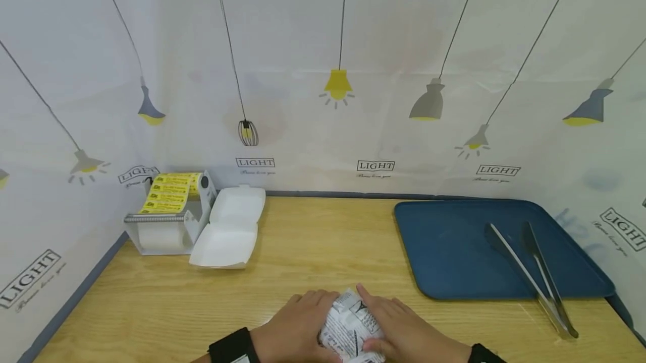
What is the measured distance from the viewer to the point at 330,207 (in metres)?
0.661

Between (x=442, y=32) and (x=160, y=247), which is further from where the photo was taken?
(x=160, y=247)

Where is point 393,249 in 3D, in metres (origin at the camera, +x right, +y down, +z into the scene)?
(0.159, 0.166, 0.563)

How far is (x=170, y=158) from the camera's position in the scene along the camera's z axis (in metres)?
0.590

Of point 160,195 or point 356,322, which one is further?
point 160,195

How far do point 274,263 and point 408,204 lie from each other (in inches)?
14.66

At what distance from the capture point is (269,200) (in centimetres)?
68.2

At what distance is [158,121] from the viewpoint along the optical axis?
512mm

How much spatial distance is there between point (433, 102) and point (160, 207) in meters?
0.612

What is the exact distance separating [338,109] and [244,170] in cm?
29.2

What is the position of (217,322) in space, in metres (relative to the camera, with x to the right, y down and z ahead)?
(-0.185, 0.277, 0.447)

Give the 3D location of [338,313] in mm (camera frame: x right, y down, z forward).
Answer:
(27, 236, 408)

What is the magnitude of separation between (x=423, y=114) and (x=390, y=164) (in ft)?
0.490

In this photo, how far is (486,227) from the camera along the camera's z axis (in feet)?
1.864

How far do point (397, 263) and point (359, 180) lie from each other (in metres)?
0.237

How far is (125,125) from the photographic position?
0.502m

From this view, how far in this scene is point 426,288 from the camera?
491 millimetres

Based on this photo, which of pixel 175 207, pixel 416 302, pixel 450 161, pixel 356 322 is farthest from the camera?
pixel 450 161

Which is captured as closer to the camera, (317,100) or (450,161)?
(317,100)

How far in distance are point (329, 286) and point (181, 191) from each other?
38.7 centimetres

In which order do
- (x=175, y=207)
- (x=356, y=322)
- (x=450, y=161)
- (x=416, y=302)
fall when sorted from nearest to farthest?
(x=356, y=322), (x=416, y=302), (x=175, y=207), (x=450, y=161)

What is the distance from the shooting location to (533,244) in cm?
52.5

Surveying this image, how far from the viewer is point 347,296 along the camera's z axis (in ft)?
1.440
